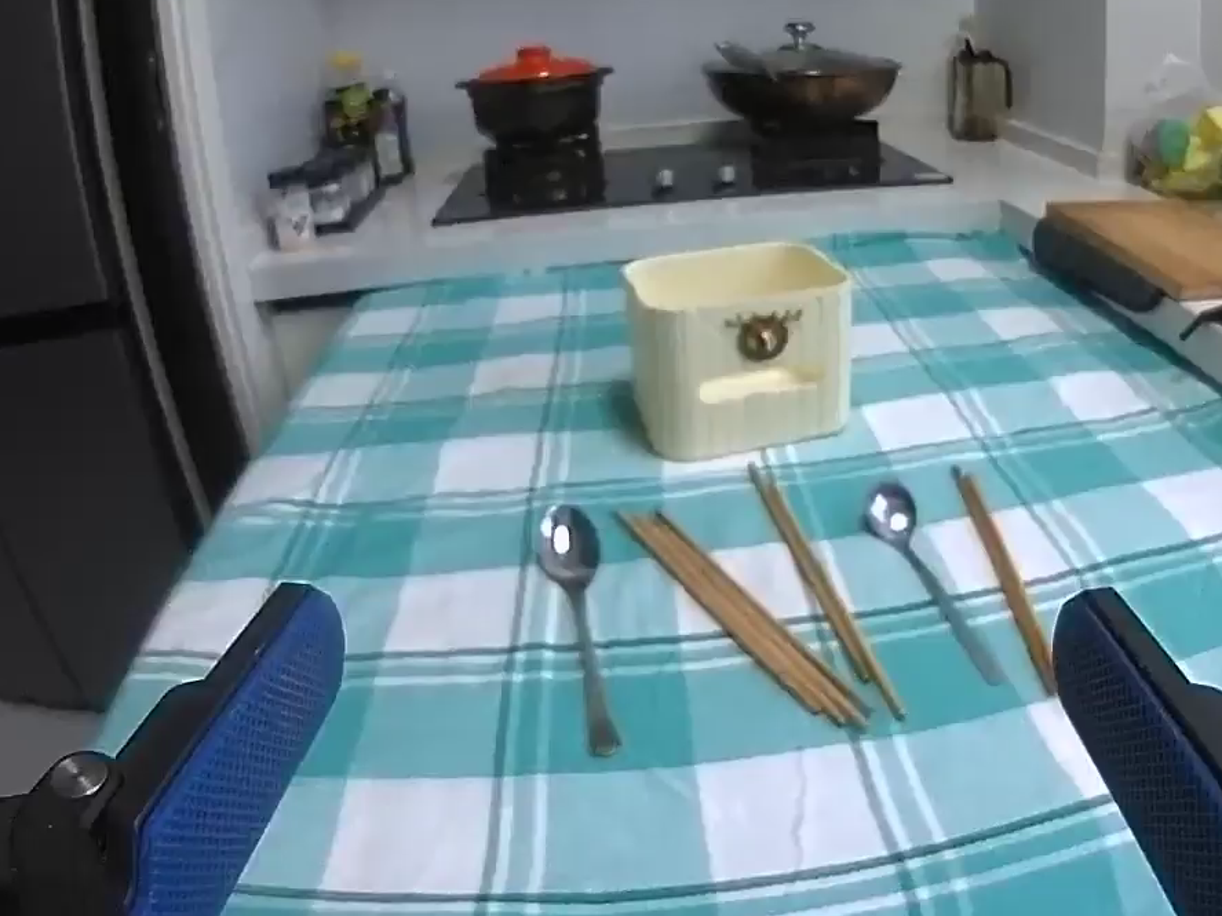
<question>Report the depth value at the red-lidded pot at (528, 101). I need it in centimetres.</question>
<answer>119.7 cm or so.</answer>
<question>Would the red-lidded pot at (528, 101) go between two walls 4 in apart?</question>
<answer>no</answer>
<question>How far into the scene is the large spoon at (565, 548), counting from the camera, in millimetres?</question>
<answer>The large spoon at (565, 548) sits about 514 mm away.</answer>
